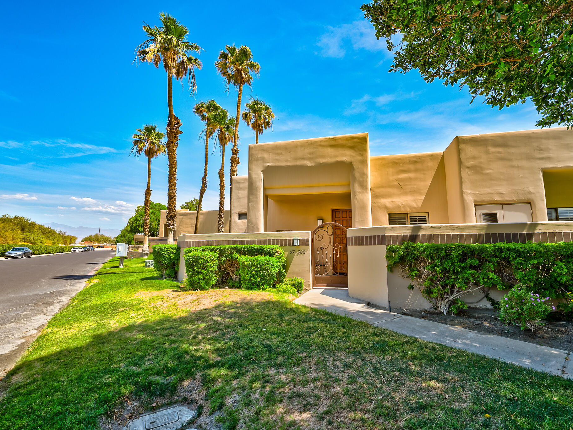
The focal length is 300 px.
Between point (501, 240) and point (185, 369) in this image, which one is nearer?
point (185, 369)

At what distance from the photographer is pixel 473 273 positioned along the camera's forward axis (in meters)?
6.73

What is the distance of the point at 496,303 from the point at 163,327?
730cm

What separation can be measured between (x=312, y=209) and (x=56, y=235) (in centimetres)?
7940

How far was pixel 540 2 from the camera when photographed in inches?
195

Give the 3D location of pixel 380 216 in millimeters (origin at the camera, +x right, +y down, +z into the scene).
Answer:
(4046, 49, 13015)

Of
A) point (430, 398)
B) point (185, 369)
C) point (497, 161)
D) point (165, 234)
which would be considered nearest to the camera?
point (430, 398)

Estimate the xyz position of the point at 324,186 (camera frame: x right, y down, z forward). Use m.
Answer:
(1.65, -1.21, 13.11)

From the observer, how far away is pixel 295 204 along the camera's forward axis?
15.5 m

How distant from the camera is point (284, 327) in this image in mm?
5796

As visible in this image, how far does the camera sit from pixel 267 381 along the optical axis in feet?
12.7

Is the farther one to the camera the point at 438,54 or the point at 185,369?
the point at 438,54

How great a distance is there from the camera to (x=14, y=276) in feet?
57.2

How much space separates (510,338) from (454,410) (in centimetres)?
310

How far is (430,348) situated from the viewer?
461cm

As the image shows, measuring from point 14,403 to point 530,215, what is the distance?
13.9m

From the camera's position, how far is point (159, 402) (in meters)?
3.86

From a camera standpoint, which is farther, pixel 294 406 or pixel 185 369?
pixel 185 369

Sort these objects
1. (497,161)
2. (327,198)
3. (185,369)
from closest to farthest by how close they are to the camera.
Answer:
(185,369) → (497,161) → (327,198)

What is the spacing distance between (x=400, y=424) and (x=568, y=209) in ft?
44.4

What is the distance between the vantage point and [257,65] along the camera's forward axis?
2350 cm

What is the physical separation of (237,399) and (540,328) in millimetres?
5687

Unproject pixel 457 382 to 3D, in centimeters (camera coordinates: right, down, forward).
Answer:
(203, 198, 356)
